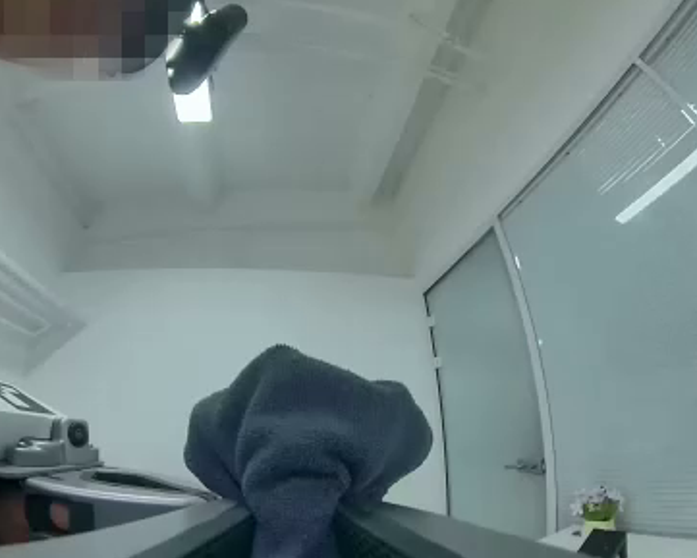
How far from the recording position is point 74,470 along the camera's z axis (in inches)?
4.03

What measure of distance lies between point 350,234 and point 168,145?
1.706 meters

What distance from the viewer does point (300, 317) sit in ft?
6.872

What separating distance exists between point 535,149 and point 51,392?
134.31 inches

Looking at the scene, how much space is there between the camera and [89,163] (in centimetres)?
193.6

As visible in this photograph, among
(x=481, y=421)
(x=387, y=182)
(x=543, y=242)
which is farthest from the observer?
(x=387, y=182)

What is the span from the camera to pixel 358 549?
64mm

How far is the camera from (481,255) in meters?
1.804

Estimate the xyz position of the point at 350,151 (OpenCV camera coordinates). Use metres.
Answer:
(0.037, -1.117, 2.569)

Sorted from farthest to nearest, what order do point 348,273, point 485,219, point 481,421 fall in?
point 348,273 > point 485,219 > point 481,421

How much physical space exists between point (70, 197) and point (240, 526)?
3.236 metres

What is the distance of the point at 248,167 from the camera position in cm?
250.3

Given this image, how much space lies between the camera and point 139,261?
208.7cm

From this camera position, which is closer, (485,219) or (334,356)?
(485,219)

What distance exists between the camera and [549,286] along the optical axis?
1302mm

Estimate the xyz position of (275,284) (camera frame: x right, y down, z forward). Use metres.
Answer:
(-0.557, 0.034, 2.196)

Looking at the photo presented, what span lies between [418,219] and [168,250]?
2.123m

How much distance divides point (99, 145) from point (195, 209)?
100.8 centimetres

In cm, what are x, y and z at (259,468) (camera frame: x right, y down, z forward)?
(-2.8, 6.2, 7.9)

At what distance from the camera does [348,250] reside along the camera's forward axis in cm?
255.1

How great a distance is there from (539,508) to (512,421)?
459mm

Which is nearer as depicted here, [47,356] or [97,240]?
[47,356]

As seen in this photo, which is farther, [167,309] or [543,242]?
[167,309]
